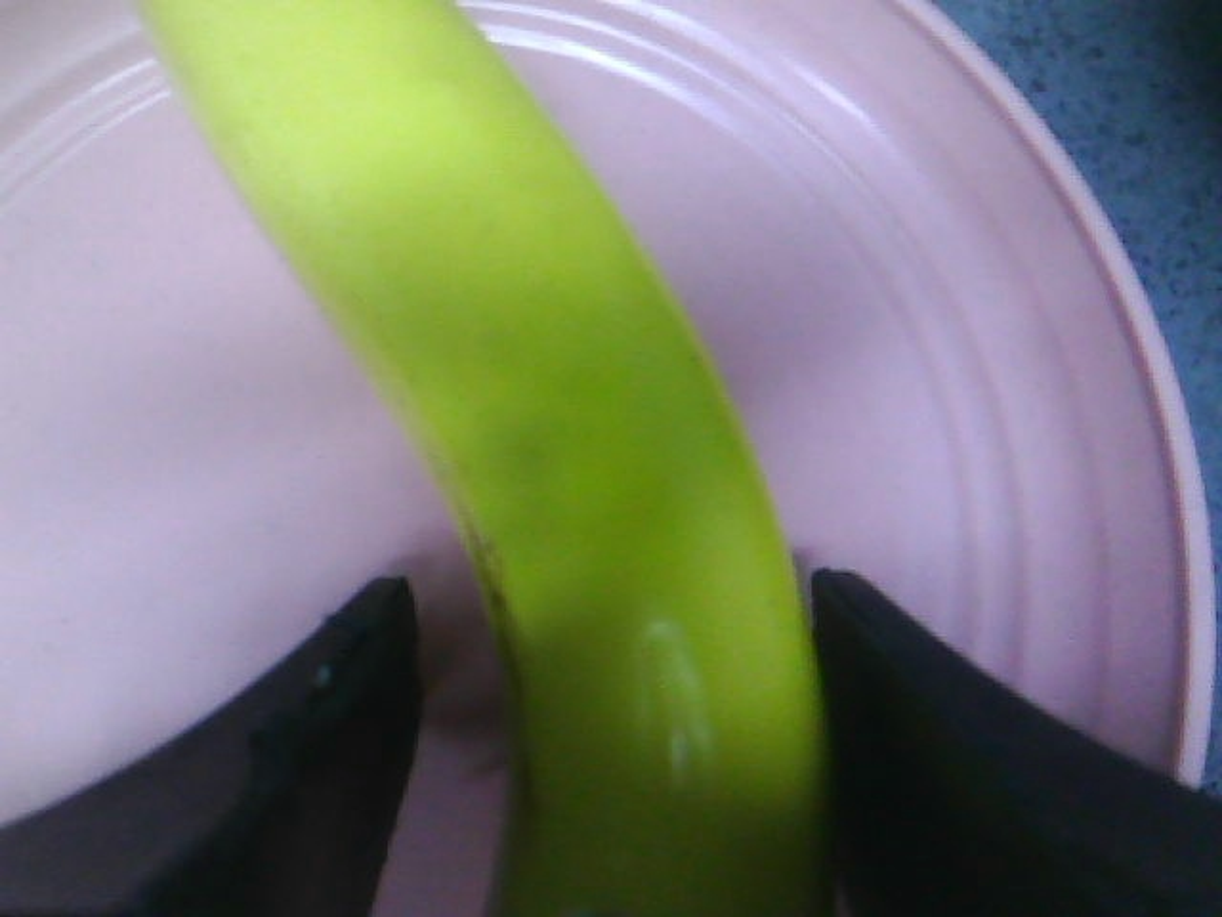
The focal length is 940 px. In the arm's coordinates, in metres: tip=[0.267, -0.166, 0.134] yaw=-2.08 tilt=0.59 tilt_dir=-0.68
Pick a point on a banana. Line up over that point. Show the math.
Banana: pixel (573, 495)
Spot straight below the gripper: (608, 688)
Error right in the image ≈ -0.008 m
Error up in the image ≈ 0.020 m
Image right, in the arm's axes = (cos(yaw), sin(yaw)) = (cos(-2.08), sin(-2.08)) = (-0.487, -0.873)
Image up, in the arm's axes = (-sin(yaw), cos(yaw)) = (0.873, -0.487)
Move = error right * image right + error up * image up = -0.008 * (-0.487, -0.873) + 0.020 * (0.873, -0.487) = (0.021, -0.003) m
Target = tip + move = (0.267, -0.166) + (0.021, -0.003) = (0.288, -0.169) m
Length of the move = sqrt(0.021^2 + (-0.003)^2) = 0.021 m
Lined up already (within 0.02 m)? 0.021 >= 0.02, so no
